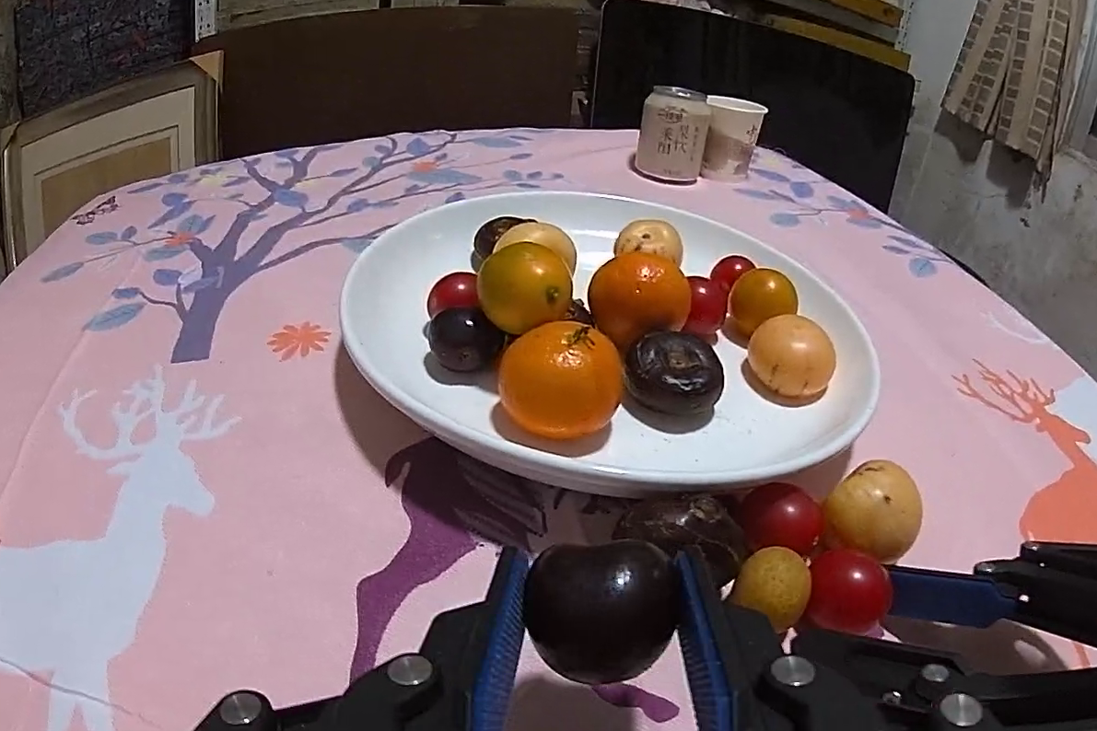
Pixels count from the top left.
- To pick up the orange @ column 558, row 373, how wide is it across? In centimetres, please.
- About 4.4 centimetres, judging by the image.
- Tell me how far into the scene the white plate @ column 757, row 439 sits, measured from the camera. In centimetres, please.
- It's roughly 23.3 centimetres from the lens.
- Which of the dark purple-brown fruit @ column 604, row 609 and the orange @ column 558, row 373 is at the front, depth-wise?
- The dark purple-brown fruit, by the look of it.
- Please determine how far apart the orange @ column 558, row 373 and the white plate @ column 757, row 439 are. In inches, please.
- Looks like 3.7 inches.
